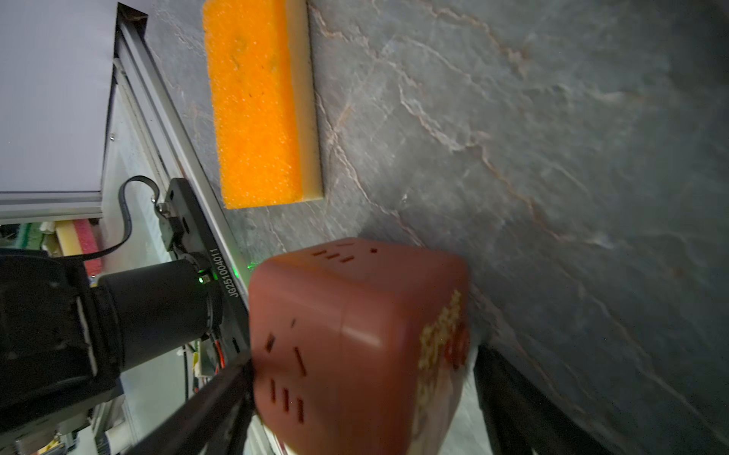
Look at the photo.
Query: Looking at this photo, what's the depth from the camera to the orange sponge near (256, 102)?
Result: 4.9 inches.
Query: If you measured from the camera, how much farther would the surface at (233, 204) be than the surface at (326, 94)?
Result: 1.1 inches.
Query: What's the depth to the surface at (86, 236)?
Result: 16.9 inches.
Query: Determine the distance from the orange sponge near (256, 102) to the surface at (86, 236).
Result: 20.5 inches.
